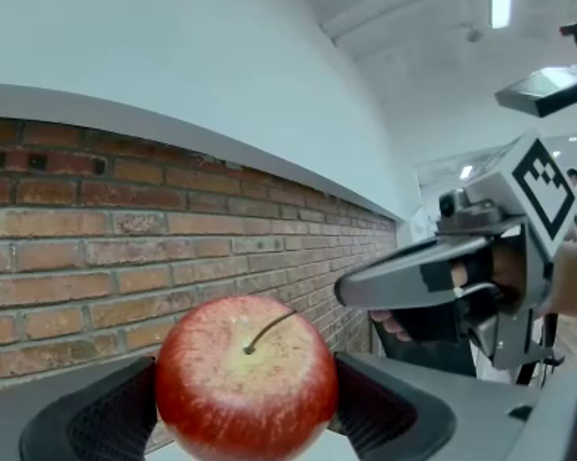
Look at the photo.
**Question:** hey which is further back, pixel (191, 380) or pixel (93, 130)
**Answer:** pixel (93, 130)

**Question:** Figure out whether pixel (231, 285) or the apple located at (246, 380) is nearer the camera.
**Answer:** the apple located at (246, 380)

**Question:** Which one is closer to the lens, pixel (255, 176) or pixel (398, 166), in this image?
**Answer:** pixel (255, 176)

**Question:** Camera-to-pixel (210, 113) range? No need to be exact. Don't use digits.
**Answer:** forty-one centimetres

